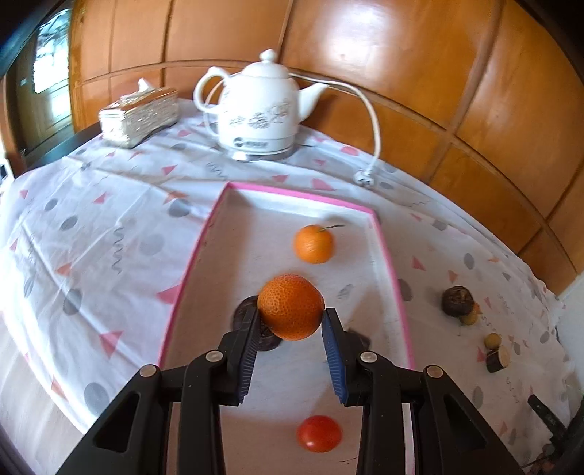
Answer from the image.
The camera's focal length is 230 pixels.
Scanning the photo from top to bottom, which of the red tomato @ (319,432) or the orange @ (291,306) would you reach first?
the orange
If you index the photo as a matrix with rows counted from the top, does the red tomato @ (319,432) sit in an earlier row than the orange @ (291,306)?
no
